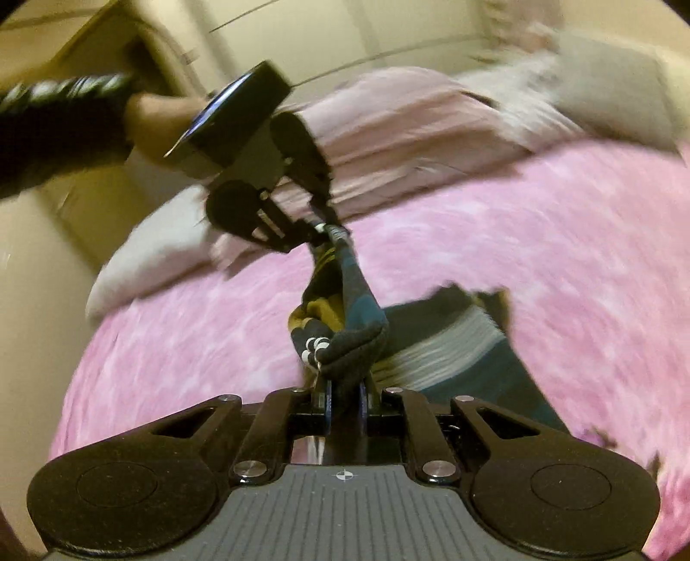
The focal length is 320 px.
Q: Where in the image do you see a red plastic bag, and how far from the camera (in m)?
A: No red plastic bag visible
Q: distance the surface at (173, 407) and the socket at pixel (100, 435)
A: Not in the image
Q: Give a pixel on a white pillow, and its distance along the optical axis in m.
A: (146, 255), 0.835 m
